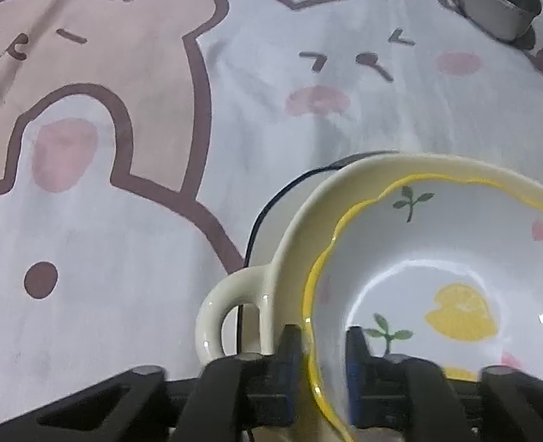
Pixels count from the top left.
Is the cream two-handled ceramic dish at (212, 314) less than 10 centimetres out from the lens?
No
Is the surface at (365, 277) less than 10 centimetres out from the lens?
No
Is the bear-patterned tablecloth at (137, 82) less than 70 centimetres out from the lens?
Yes
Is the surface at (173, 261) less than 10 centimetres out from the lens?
No
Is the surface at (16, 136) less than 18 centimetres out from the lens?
No
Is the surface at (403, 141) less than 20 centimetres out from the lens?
No
